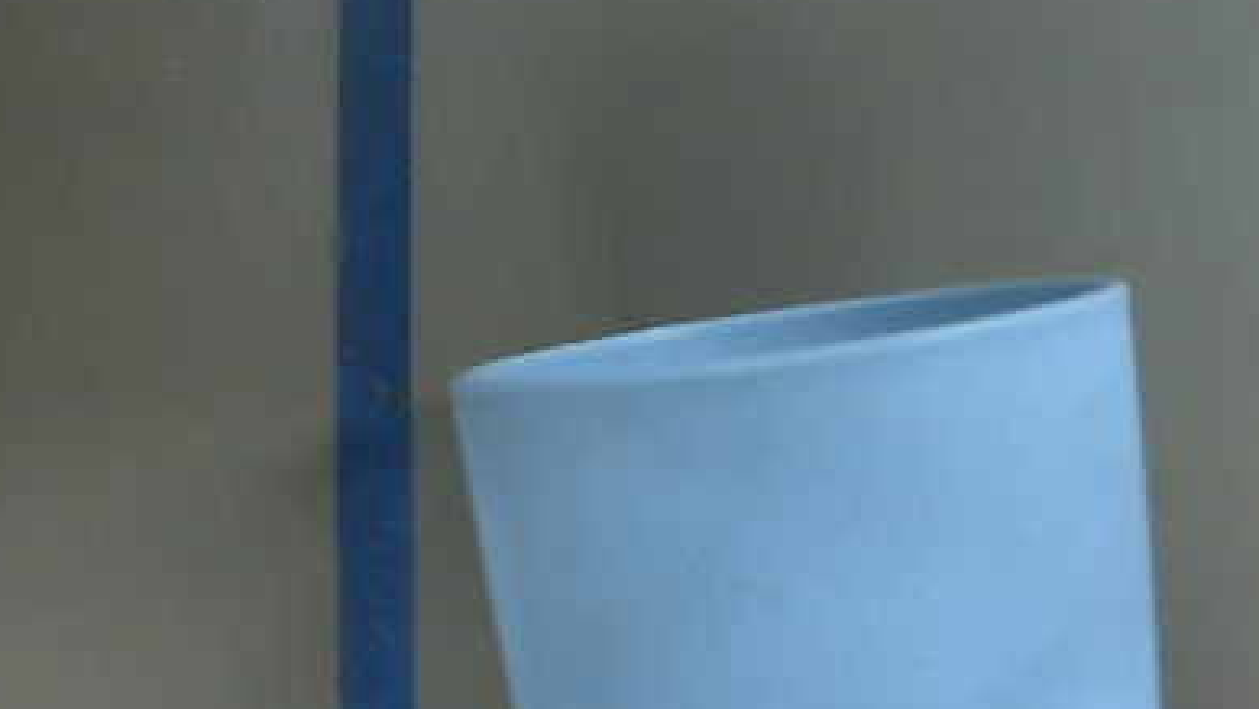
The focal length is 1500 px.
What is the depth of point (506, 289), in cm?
23.2
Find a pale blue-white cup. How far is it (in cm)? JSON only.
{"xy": [817, 558], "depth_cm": 18.9}
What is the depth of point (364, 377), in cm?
22.7
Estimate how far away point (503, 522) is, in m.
0.203
